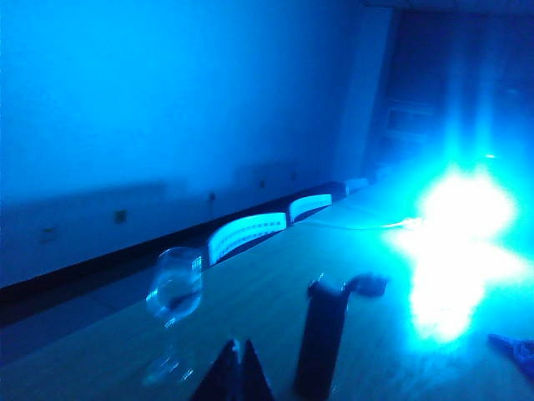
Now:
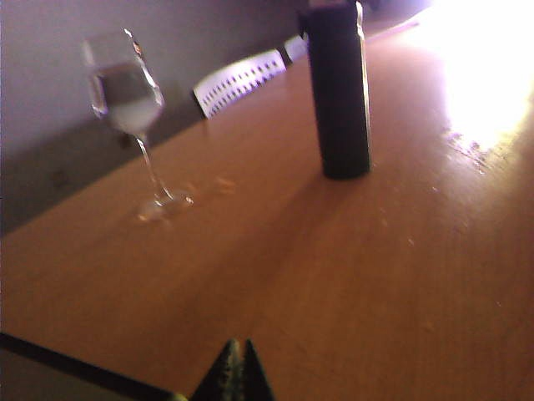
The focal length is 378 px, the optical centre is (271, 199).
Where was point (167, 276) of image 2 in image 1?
out of view
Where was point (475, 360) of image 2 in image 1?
out of view
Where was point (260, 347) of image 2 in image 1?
out of view
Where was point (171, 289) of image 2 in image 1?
out of view
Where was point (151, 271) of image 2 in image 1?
out of view
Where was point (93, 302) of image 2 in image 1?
out of view
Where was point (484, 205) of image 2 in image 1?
out of view
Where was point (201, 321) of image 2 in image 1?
out of view
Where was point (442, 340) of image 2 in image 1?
out of view
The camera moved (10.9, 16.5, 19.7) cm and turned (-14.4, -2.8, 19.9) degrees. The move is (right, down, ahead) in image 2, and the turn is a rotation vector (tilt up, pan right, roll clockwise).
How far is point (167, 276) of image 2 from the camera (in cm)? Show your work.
Match in image 1: out of view, so can't triangulate
Estimated depth ≈ 39.6 cm
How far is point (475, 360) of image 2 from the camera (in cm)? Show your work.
Match in image 1: out of view, so can't triangulate
Estimated depth ≈ 23.8 cm
